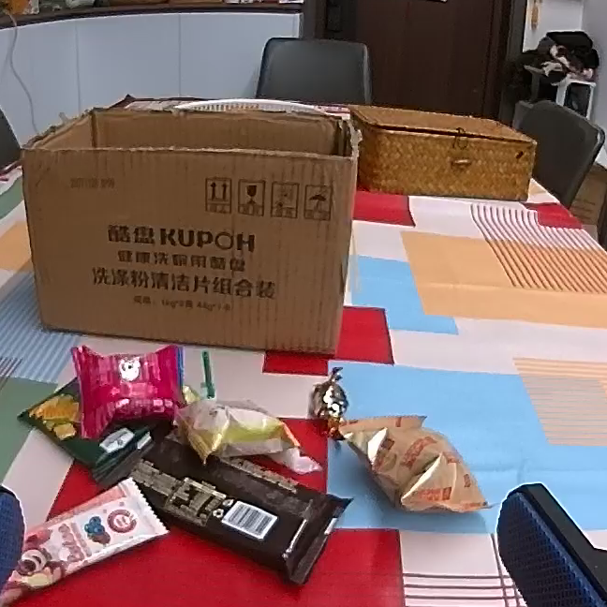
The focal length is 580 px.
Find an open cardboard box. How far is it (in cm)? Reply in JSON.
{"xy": [193, 252], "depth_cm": 38.8}
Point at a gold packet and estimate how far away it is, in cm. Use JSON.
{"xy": [418, 463], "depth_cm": 28.3}
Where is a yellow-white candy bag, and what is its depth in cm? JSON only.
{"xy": [235, 430], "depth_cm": 29.8}
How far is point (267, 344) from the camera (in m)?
0.421
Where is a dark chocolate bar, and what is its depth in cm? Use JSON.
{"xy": [240, 510], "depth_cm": 28.0}
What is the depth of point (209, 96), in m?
2.139
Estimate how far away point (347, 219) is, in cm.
36.6
